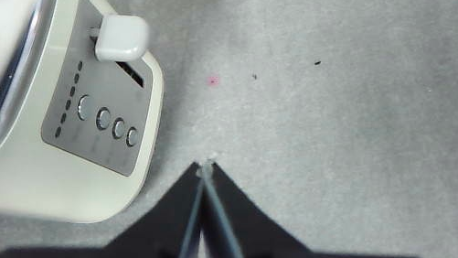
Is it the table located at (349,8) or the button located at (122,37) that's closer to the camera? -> button
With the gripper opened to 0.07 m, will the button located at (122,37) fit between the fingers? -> Yep.
